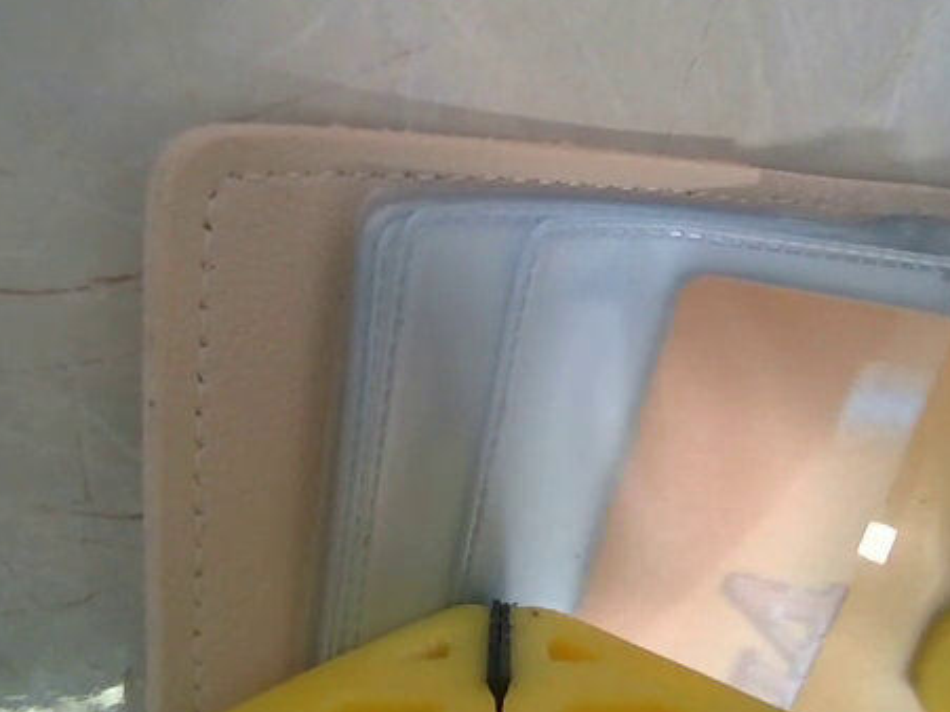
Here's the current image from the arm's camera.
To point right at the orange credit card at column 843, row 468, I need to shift 1.5 in to the right and 0.7 in up.
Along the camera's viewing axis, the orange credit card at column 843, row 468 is 3.7 in out.
